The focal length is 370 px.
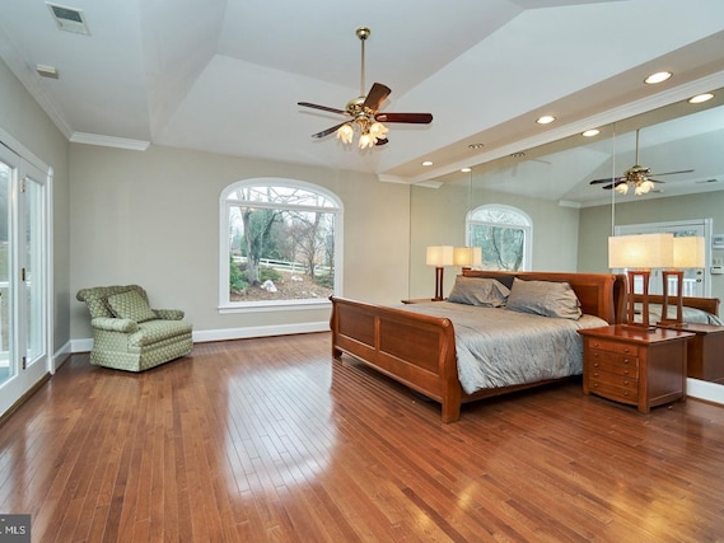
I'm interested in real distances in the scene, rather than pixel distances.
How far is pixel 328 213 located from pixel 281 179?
102cm

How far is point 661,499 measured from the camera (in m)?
2.04

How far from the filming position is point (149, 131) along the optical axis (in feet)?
15.4

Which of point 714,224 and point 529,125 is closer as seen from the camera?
point 714,224

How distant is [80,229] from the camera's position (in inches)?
191

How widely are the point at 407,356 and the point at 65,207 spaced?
4671 millimetres

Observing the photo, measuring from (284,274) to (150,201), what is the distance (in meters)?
2.28

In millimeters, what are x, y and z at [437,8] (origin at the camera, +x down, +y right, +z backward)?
(-2399, 678, -3392)

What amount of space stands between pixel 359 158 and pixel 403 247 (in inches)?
76.9

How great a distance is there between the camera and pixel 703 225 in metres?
3.58

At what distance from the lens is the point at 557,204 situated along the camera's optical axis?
5042 mm

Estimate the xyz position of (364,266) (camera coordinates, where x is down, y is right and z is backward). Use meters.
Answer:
(-0.10, 0.04, -6.96)

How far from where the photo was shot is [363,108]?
3227 millimetres

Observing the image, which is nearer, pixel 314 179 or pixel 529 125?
pixel 529 125

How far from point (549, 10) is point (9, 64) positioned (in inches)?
180

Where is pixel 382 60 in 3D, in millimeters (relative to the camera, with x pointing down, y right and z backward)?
(-2368, 221, -4154)

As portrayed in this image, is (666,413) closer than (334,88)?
Yes

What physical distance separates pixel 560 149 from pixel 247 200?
4530 mm

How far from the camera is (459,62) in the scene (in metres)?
4.20

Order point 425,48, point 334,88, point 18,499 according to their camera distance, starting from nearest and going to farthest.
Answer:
point 18,499
point 425,48
point 334,88

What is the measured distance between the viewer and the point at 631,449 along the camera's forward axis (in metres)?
2.58

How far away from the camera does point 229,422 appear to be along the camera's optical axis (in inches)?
113

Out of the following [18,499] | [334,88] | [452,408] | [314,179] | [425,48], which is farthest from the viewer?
[314,179]
